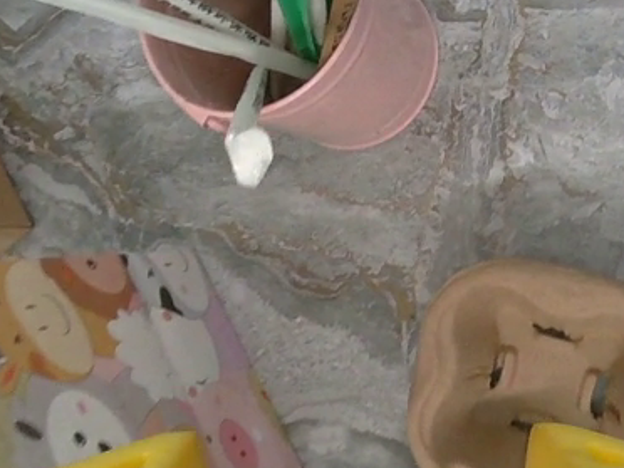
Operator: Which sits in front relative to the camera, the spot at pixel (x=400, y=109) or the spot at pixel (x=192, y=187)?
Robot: spot at pixel (x=400, y=109)
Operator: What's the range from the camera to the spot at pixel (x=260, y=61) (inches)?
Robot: 10.7
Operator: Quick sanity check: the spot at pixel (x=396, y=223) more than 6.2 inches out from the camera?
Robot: Yes
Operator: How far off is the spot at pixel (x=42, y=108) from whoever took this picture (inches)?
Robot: 17.0
